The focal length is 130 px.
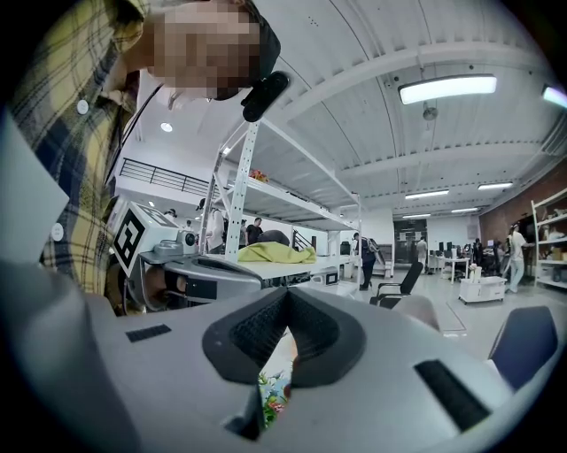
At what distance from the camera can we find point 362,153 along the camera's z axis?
6.623 feet

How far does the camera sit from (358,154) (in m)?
2.089

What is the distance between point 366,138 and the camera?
1.689 metres

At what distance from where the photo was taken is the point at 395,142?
148.6 centimetres

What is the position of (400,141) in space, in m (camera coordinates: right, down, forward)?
(1.674, -1.206, 1.407)

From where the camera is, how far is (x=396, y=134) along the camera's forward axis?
136.1 centimetres

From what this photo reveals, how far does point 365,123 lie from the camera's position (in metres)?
1.442

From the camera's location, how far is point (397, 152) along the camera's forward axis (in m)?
1.632

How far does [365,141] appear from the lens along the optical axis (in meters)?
1.742

